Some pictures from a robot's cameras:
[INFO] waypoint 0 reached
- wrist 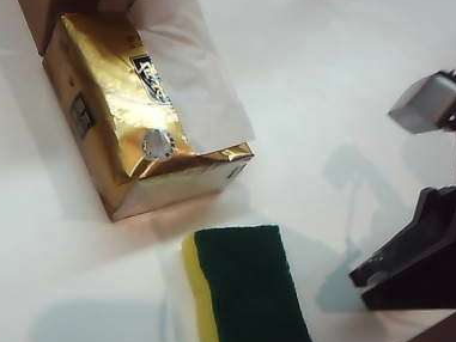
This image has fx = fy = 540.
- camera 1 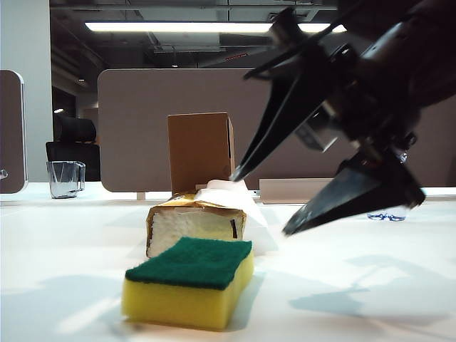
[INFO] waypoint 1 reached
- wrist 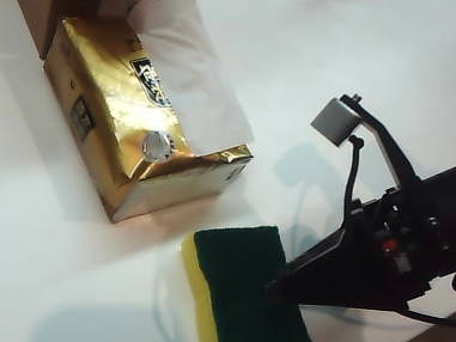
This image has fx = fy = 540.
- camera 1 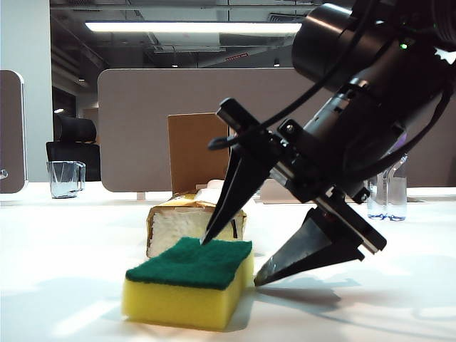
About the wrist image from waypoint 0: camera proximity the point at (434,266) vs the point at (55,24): point at (434,266)
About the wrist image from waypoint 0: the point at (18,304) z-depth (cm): 31.7
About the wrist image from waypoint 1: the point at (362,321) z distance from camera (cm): 43.0
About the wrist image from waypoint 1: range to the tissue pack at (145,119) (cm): 35.3
